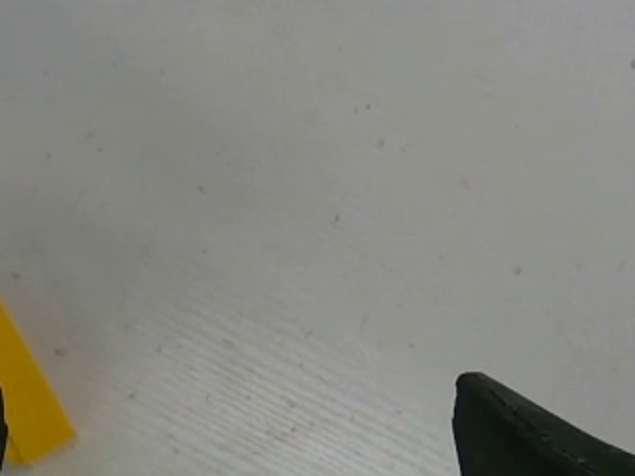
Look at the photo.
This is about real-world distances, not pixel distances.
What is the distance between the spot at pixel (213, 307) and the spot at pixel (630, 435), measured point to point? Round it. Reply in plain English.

Roughly 19 cm in a straight line.

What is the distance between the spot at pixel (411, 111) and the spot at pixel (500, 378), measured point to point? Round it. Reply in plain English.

Roughly 13 cm in a straight line.

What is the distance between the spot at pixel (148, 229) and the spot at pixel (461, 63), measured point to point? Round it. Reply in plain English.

Roughly 18 cm in a straight line.

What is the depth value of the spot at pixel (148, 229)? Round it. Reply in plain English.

Close to 32 cm.

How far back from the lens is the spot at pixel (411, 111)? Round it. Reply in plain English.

That's 37 cm.

